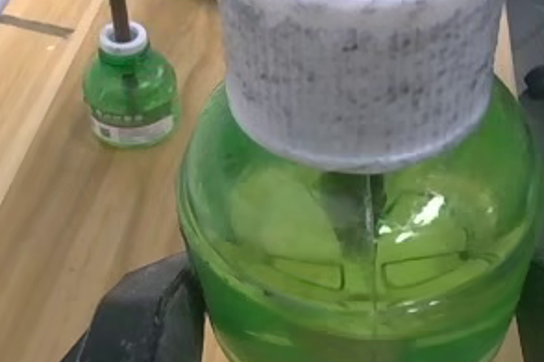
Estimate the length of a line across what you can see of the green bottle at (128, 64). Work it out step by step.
Physical size ≈ 3.5 cm
Opposite edges: (91, 64), (169, 64)
Size in the image = 169 − 91 = 78 px
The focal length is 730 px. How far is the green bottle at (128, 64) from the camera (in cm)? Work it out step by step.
Depth = focal length × physical size / size in the image = 730 × 3.5 / 78 = 32.8 cm
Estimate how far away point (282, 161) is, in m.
0.072
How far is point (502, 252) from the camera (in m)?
0.077
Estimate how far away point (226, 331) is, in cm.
8.7
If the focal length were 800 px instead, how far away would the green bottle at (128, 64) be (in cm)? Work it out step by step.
Depth = focal length × physical size / size in the image = 800 × 3.5 / 78 = 35.9 cm
